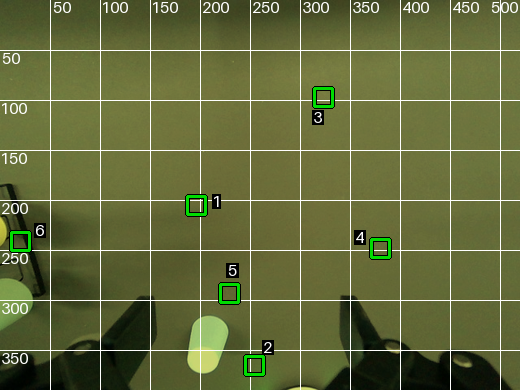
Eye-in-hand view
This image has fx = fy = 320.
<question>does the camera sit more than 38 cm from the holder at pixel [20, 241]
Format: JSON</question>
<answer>{"result": true}</answer>
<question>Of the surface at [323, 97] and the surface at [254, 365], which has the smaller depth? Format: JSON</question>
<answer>{"result": "surface at [323, 97]"}</answer>
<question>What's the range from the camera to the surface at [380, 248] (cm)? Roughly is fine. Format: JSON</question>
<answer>{"result_cm": 61}</answer>
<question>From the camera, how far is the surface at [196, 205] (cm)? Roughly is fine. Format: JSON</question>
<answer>{"result_cm": 58}</answer>
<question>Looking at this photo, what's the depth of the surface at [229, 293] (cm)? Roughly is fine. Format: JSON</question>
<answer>{"result_cm": 63}</answer>
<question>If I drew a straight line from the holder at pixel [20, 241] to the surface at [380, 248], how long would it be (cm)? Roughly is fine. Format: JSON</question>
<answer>{"result_cm": 69}</answer>
